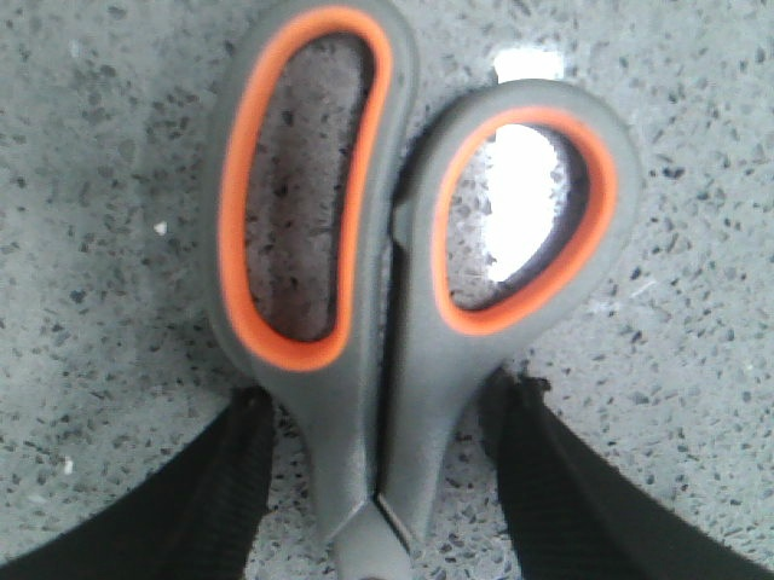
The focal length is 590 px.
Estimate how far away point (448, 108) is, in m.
0.116
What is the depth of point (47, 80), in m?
0.114
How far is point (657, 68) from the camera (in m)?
0.115
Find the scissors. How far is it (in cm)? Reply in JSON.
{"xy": [375, 474], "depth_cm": 12.2}
